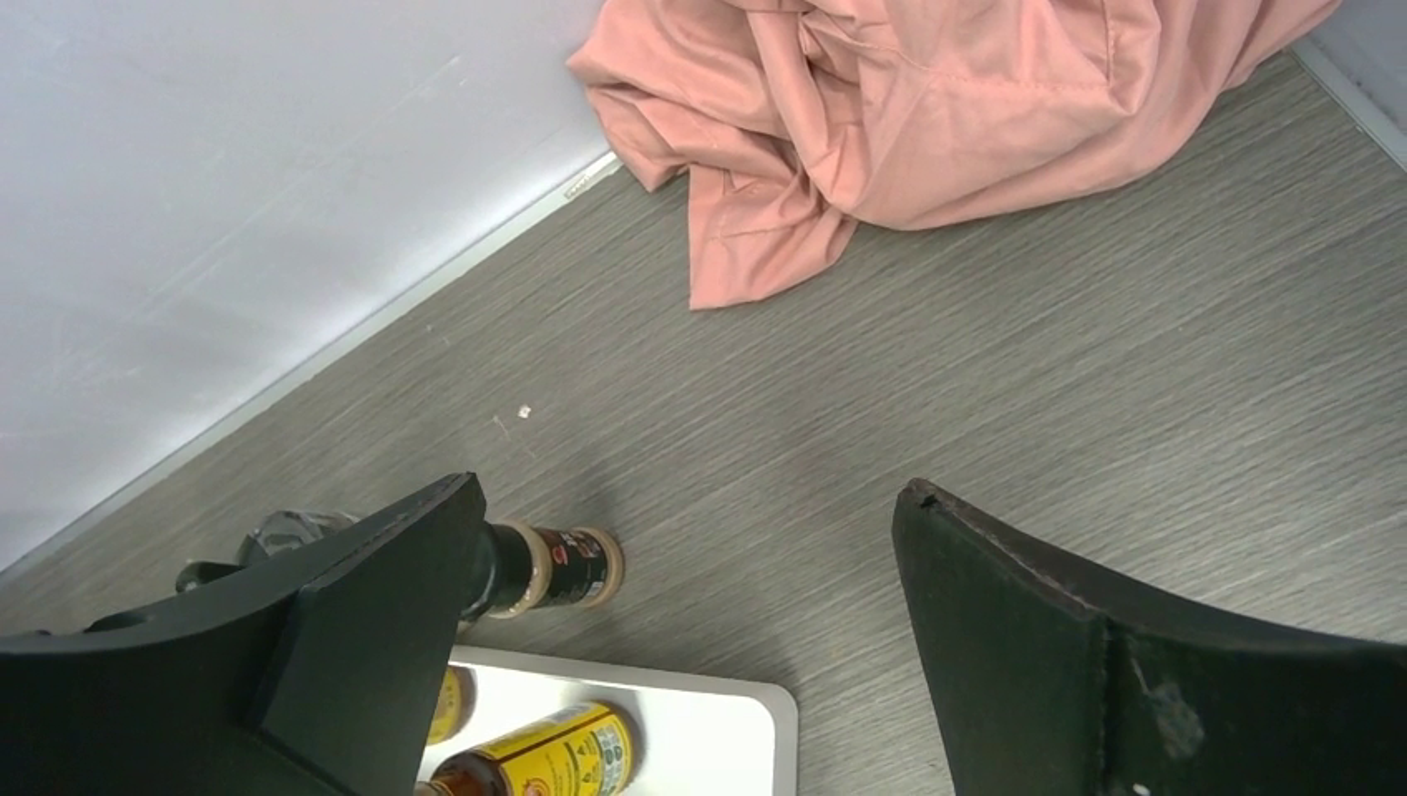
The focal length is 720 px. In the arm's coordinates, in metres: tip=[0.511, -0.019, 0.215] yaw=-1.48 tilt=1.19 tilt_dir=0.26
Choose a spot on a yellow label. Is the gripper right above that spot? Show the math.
Yellow label: at (569, 755)
Going straight down, the gripper lands at: (855, 558)
Gap right in the picture ≈ -0.112 m
Gap up in the picture ≈ -0.080 m
Picture right, in the arm's axes = (cos(yaw), sin(yaw)) = (cos(-1.48), sin(-1.48)) = (0.091, -0.996)
Picture up, in the arm's axes = (-sin(yaw), cos(yaw)) = (0.996, 0.091)
Move = gap right × picture right + gap up × picture up = -0.112 × (0.091, -0.996) + (-0.080) × (0.996, 0.091) = (-0.090, 0.104) m
Target = tip + move = (0.511, -0.019) + (-0.090, 0.104) = (0.421, 0.085) m
Length of the move = √((-0.090)² + 0.104²) = 0.138 m
Lined up (within 0.02 m)? 0.138 ≥ 0.02, so no
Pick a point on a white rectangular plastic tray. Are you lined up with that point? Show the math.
White rectangular plastic tray: at (715, 722)
Going straight down, the gripper lands at: (855, 558)
Gap right in the picture ≈ -0.069 m
Gap up in the picture ≈ -0.072 m
Picture right, in the arm's axes = (cos(yaw), sin(yaw)) = (cos(-1.48), sin(-1.48)) = (0.091, -0.996)
Picture up, in the arm's axes = (-sin(yaw), cos(yaw)) = (0.996, 0.091)
Move = gap right × picture right + gap up × picture up = -0.069 × (0.091, -0.996) + (-0.072) × (0.996, 0.091) = (-0.078, 0.062) m
Target = tip + move = (0.511, -0.019) + (-0.078, 0.062) = (0.433, 0.043) m
Length of the move = √((-0.078)² + 0.062²) = 0.100 m
Lined up (within 0.02 m)? 0.100 ≥ 0.02, so no
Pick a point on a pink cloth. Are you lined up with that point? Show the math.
Pink cloth: at (906, 115)
Going straight down, the gripper lands at: (855, 558)
Gap right in the picture ≈ 0.046 m
Gap up in the picture ≈ 0.162 m
Picture right, in the arm's axes = (cos(yaw), sin(yaw)) = (cos(-1.48), sin(-1.48)) = (0.091, -0.996)
Picture up, in the arm's axes = (-sin(yaw), cos(yaw)) = (0.996, 0.091)
Move = gap right × picture right + gap up × picture up = 0.046 × (0.091, -0.996) + 0.162 × (0.996, 0.091) = (0.166, -0.031) m
Target = tip + move = (0.511, -0.019) + (0.166, -0.031) = (0.677, -0.050) m
Length of the move = √(0.166² + (-0.031)²) = 0.169 m
Lined up (within 0.02 m)? 0.169 ≥ 0.02, so no
